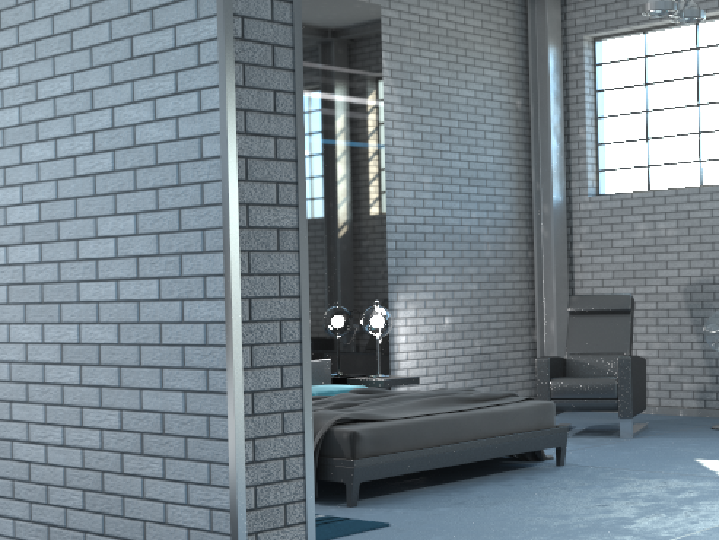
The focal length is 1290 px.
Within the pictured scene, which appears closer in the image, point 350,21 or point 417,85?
point 350,21

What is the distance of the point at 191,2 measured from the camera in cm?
410

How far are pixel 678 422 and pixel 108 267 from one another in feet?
23.8

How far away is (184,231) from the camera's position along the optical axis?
413cm

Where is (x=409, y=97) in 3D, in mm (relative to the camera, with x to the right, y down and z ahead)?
(425, -1465, 11012)

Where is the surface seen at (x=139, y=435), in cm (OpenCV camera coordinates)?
(-72, 54, 432)

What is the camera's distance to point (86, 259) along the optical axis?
4.53m

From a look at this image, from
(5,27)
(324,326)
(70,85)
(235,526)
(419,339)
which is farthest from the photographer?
(419,339)

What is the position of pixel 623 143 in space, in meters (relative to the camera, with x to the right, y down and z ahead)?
(2.45, -1.17, 11.85)

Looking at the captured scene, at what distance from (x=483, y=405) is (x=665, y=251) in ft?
12.6

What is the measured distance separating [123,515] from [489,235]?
764 cm

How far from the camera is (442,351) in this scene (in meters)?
11.2

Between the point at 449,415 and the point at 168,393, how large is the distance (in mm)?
3703

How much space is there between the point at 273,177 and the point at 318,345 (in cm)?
600

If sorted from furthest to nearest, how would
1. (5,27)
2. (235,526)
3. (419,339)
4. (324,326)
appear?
(419,339) > (324,326) > (5,27) > (235,526)

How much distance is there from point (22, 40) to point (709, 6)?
759 cm

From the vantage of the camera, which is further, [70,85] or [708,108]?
[708,108]

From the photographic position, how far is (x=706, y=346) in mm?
10990

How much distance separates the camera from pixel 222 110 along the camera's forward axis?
398cm

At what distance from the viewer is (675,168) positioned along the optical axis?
11.4 metres

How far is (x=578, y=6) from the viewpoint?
11979 mm

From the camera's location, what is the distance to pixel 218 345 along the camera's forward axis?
13.2 ft

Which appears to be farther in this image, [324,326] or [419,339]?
[419,339]
